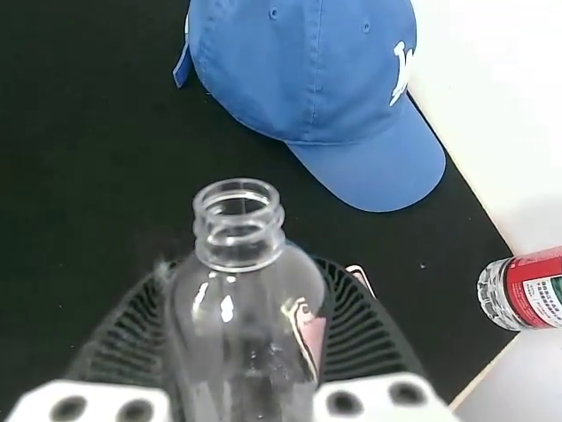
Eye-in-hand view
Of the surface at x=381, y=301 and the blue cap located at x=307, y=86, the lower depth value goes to the blue cap located at x=307, y=86.
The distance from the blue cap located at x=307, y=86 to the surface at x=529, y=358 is 0.307 metres.
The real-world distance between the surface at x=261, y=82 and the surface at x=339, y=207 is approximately 0.117 metres.
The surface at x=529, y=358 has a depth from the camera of 0.360 metres.
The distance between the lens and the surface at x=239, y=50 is 0.282 metres.
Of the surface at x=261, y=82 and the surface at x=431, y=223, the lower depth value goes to the surface at x=261, y=82.
